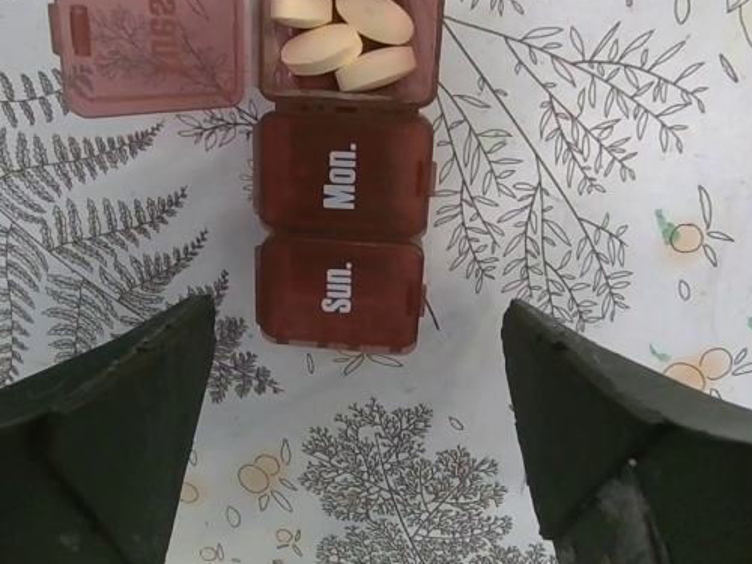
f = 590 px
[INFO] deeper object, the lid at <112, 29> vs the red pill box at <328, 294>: the red pill box
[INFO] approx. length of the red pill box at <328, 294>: 4.1 cm
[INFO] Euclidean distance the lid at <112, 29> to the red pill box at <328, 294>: 7.2 cm
